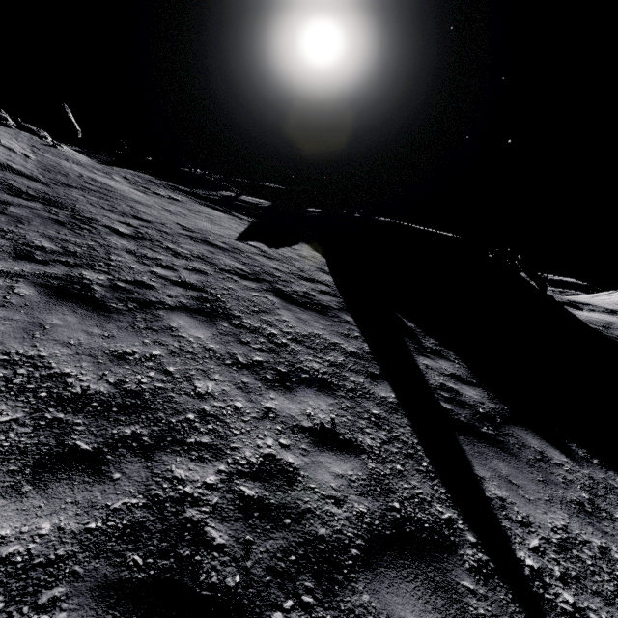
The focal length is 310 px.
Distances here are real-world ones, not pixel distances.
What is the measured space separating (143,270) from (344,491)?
5308 millimetres

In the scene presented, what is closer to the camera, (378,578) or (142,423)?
(378,578)

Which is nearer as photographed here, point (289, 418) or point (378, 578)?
point (378, 578)

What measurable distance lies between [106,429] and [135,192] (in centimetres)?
1436

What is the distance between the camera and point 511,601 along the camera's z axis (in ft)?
7.98

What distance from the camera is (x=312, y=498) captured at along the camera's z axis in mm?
2662

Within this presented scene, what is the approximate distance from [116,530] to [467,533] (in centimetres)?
294

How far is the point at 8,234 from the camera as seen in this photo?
544cm

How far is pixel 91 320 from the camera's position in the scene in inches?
155

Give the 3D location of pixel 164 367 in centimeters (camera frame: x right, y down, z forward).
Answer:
(-167, 68, 357)

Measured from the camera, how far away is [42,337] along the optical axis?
11.0ft

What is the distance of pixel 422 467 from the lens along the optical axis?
351 cm

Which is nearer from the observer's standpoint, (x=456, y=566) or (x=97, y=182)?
(x=456, y=566)

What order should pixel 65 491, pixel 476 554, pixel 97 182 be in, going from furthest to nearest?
pixel 97 182
pixel 476 554
pixel 65 491

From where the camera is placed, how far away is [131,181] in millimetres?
17875

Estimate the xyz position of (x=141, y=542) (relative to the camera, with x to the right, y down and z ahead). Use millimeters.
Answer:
(-1063, 1480, 1961)

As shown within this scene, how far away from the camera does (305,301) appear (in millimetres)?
7590

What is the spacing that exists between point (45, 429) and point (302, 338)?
3725mm

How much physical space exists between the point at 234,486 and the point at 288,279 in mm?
6823

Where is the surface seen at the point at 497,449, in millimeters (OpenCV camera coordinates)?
(2692, 2003, 4406)

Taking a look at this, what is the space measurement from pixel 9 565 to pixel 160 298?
389 centimetres

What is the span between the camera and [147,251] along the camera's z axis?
7.10 metres

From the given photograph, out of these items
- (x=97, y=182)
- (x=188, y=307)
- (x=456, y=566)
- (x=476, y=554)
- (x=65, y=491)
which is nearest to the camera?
(x=65, y=491)
